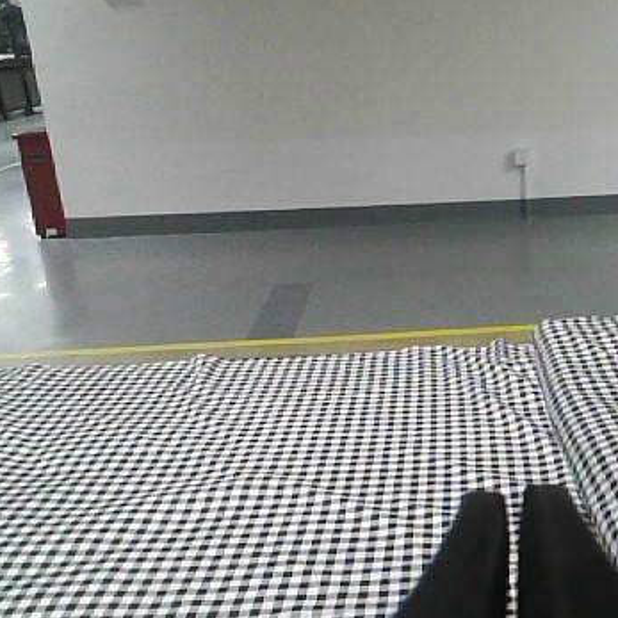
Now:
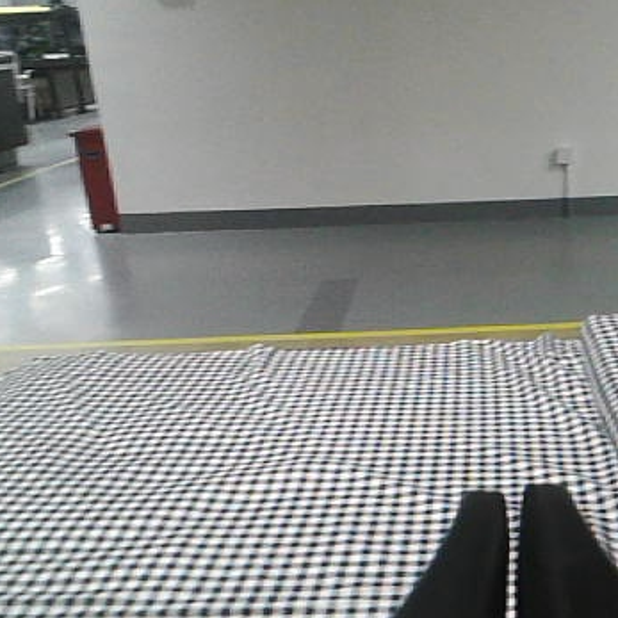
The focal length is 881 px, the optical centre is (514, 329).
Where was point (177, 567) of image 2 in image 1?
[106, 594]
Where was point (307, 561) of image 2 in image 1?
[244, 584]
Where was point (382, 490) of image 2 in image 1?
[326, 506]
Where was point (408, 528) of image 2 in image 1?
[353, 545]
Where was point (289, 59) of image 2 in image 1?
[239, 60]
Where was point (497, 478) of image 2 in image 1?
[447, 490]
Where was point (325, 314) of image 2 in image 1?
[278, 320]
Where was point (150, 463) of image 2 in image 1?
[82, 483]
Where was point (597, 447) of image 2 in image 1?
[549, 456]
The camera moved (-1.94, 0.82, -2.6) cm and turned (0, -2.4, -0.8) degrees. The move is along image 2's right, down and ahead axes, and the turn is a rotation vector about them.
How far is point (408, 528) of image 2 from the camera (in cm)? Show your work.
In image 1: (353, 545)
Lens distortion: small
Corrected for the turn = (353, 545) rotated by (0, 2.4, 0.8) degrees = (388, 542)
Parallax in x = 388 - 408 = -20 px
Pixels from centre = 388 - 514 = -126 px
Depth = (focal length · move right - pixels from centre · move ahead) / parallax = (881 · (-1.94) - (-126) · (-2.6)) / (-20) = (-1709.14 - 327.6) / (-20) = -2036.74 / (-20) = 101.8 cm
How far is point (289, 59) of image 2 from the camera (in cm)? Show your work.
In image 1: (239, 60)
Lens distortion: small
Corrected for the turn = (239, 60) rotated by (0, 2.4, 0.8) degrees = (283, 60)
Parallax in x = 283 - 289 = -6 px, too small to triangulate
Depth ≈ 435.6 cm
